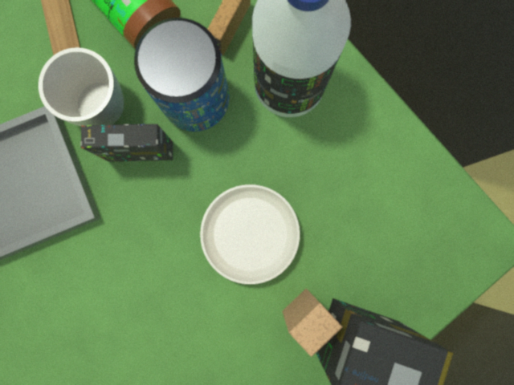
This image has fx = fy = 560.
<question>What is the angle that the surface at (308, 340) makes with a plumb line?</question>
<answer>90 degrees</answer>
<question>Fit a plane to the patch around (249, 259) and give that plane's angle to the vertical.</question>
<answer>90 degrees</answer>
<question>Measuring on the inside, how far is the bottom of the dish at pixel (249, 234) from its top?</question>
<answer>1.8 centimetres</answer>
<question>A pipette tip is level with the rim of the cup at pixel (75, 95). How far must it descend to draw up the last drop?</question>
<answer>6.8 centimetres</answer>
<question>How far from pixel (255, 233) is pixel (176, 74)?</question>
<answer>17.6 centimetres</answer>
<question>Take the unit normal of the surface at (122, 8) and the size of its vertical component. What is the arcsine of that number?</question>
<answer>61 degrees</answer>
